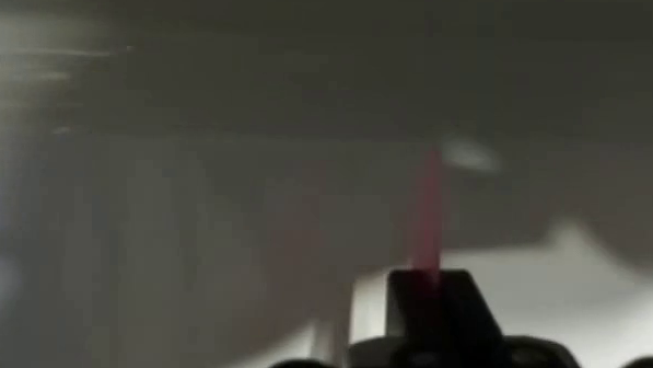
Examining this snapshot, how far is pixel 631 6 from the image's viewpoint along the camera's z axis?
23.9 centimetres

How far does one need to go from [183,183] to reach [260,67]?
0.132 ft

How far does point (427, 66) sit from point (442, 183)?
36 mm

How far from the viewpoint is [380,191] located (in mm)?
243

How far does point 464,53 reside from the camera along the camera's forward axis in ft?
0.77

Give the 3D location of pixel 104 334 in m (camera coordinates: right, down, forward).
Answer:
(-0.069, 0.047, 0.245)

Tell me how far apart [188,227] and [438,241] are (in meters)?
0.08

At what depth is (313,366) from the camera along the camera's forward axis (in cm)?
12.1

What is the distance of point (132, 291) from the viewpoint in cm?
24.1

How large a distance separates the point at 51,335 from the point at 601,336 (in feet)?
0.60

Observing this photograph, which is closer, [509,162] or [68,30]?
[68,30]

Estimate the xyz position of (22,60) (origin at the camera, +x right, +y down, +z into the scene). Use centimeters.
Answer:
(-8.1, -3.3, 21.3)

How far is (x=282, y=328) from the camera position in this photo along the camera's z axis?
0.836 feet

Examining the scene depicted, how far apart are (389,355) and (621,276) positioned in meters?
0.16

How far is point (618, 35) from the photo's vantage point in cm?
24.1

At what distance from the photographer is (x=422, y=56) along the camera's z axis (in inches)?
9.14

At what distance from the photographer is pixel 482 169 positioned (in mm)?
246

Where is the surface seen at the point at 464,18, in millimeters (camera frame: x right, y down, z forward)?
(39, -47, 232)

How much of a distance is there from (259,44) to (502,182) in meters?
0.09

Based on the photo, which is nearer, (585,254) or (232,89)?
(232,89)
